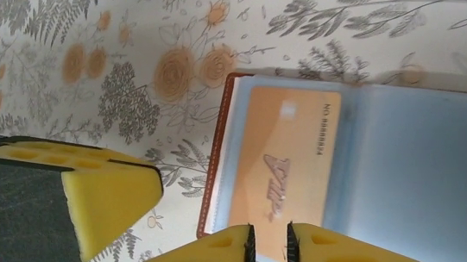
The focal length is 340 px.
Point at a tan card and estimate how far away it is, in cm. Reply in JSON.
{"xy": [287, 151], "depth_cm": 17.0}
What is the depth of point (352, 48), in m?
0.172
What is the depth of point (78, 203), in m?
0.120
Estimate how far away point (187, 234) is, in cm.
21.3
